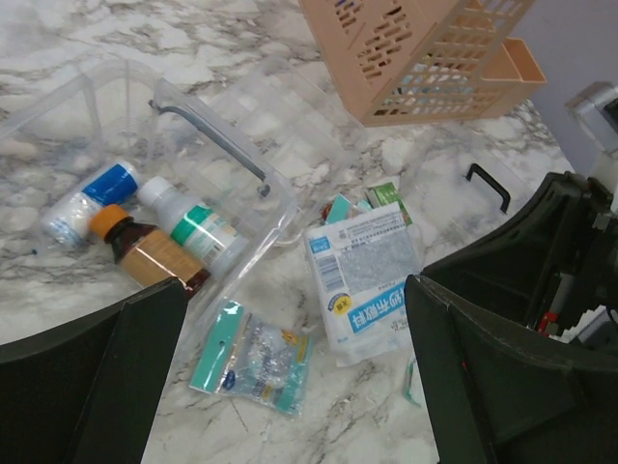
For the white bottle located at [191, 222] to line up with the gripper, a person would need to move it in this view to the right.
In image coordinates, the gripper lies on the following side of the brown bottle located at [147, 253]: right.
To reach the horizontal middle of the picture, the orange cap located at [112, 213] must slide right.
